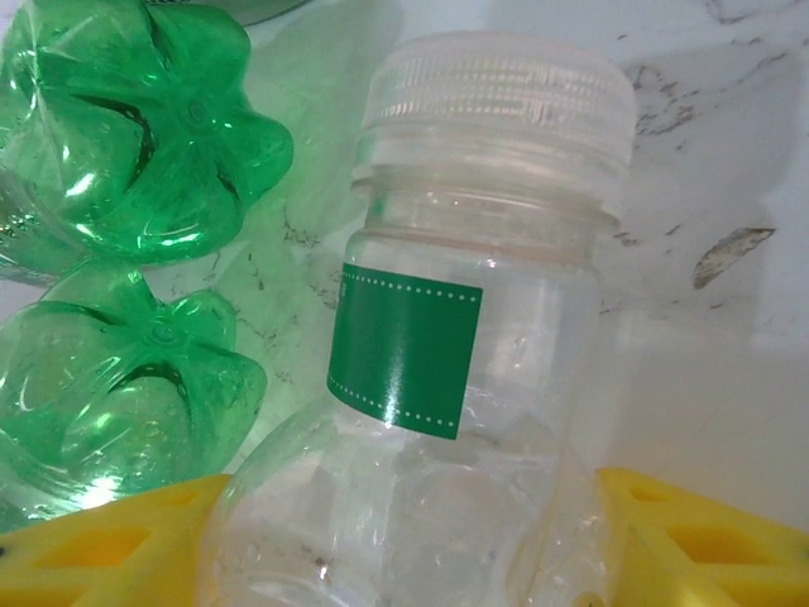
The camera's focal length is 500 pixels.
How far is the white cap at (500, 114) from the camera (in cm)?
6.3
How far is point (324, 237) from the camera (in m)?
0.134
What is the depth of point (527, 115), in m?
0.064
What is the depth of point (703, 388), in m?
0.087
